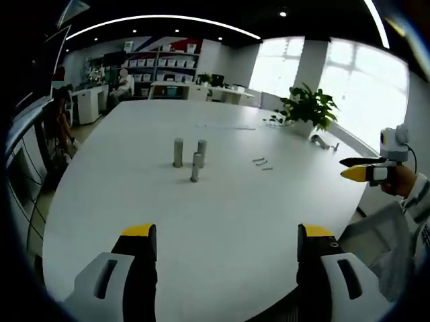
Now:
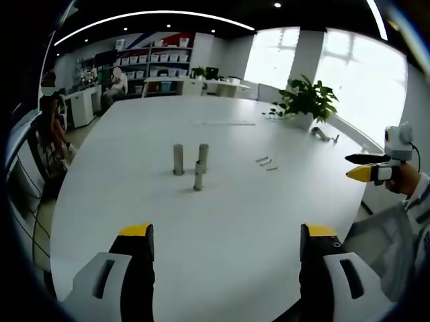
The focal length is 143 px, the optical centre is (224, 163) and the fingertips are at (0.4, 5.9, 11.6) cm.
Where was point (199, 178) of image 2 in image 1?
[196, 170]
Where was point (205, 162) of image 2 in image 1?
[203, 157]
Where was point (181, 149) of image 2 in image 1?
[181, 143]
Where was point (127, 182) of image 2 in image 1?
[129, 173]
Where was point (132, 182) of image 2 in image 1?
[133, 173]
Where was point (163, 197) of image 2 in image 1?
[162, 187]
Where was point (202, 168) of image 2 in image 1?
[200, 161]
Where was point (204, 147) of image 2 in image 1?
[203, 142]
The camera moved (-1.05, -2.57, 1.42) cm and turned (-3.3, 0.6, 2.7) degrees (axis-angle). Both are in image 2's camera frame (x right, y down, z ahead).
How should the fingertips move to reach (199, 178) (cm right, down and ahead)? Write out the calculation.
In image 1: (196, 170)
Lens distortion: small
With the camera's turn undone = (196, 170) rotated by (3.3, -0.6, -2.7) degrees = (195, 163)
Parallax in y = 163 - 178 = -15 px
Pixels from centre = 163 - 163 = 0 px
Depth = (focal length · move down - pixels from centre · move ahead) / parallax = (143 · (-2.57) - 0 · 1.42) / (-15) = (-367.51 - 0) / (-15) = -367.51 / (-15) = 24.5 cm
Right of the camera = (x - centre x) · depth / focal length = (199 - 224) · 24.5 / 143 = -4.3 cm
Down from the camera = (y - centre y) · depth / focal length = (178 - 163) · 24.5 / 143 = 2.6 cm
Offset = (right, down, depth) - fingertips = (-4.3, 2.6, 24.5) - (0.4, 5.9, 11.6) = (-4.7, -3.3, 12.9) cm
Between the fingers? no
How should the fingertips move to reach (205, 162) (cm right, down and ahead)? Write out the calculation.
In image 1: (203, 157)
Lens distortion: small
With the camera's turn undone = (203, 157) rotated by (3.3, -0.6, -2.7) degrees = (201, 150)
Parallax in y = 150 - 162 = -12 px
Pixels from centre = 150 - 163 = -13 px
Depth = (focal length · move down - pixels from centre · move ahead) / parallax = (143 · (-2.57) - (-13) · 1.42) / (-12) = (-367.51 - (-18.46)) / (-12) = -349.05 / (-12) = 29.1 cm
Right of the camera = (x - centre x) · depth / focal length = (205 - 224) · 29.1 / 143 = -3.9 cm
Down from the camera = (y - centre y) · depth / focal length = (162 - 163) · 29.1 / 143 = -0.2 cm
Offset = (right, down, depth) - fingertips = (-3.9, -0.2, 29.1) - (0.4, 5.9, 11.6) = (-4.3, -6.1, 17.5) cm
Between the fingers? no
